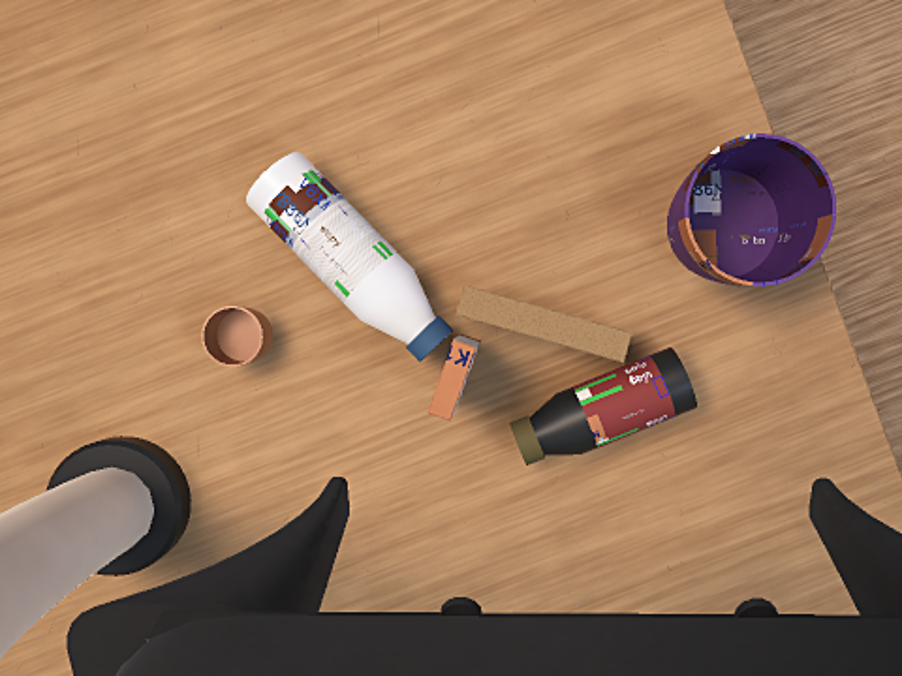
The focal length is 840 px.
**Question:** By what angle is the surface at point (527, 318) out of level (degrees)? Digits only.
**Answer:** 0

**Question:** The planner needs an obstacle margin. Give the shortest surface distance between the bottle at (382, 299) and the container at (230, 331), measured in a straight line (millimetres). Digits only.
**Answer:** 46

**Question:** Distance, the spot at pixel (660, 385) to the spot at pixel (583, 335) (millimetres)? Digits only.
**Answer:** 58

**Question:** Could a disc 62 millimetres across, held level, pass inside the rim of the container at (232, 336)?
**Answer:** No

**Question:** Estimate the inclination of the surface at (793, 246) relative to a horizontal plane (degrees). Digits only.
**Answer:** 86

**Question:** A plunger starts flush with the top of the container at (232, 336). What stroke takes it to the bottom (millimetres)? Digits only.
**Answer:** 23

